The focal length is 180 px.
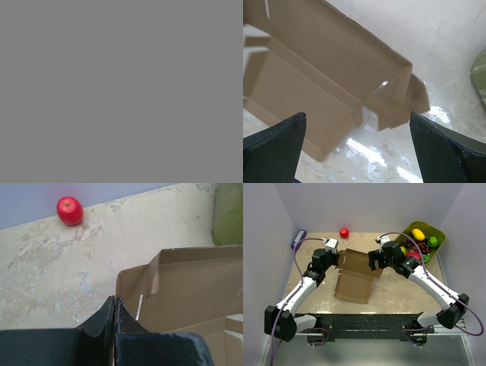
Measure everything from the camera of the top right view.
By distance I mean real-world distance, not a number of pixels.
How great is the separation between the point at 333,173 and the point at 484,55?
1.225 feet

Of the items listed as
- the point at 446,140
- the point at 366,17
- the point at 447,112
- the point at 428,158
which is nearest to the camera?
the point at 446,140

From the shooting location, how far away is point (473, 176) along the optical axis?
6.7 centimetres

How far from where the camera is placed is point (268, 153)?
8.6cm

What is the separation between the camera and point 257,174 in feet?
0.251

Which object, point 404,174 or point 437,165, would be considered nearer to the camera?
point 437,165

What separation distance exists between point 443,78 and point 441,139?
0.320 m

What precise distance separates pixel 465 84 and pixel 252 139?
0.394 m

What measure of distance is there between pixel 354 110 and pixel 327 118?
6.0 centimetres

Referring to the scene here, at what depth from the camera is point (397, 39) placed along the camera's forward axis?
0.398 metres

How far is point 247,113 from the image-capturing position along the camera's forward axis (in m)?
0.423

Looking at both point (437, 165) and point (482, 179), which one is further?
point (437, 165)

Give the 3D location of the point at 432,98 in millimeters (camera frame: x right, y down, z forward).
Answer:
(144, 14, 382)

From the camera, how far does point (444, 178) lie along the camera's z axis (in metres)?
0.089

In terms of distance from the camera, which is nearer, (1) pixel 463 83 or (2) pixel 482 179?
(2) pixel 482 179

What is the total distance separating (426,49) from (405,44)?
4.6 centimetres

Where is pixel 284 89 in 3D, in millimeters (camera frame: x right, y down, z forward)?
(-171, -5, 379)

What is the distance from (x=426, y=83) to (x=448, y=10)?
0.163m

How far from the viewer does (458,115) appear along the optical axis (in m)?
0.374

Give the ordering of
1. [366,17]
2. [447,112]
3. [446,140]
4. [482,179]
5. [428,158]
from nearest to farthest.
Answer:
1. [482,179]
2. [446,140]
3. [428,158]
4. [447,112]
5. [366,17]

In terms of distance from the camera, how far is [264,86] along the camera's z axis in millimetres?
382

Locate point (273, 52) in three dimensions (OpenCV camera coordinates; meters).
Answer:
(-0.181, -0.078, 0.351)

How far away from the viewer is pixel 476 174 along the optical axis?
6.5 centimetres
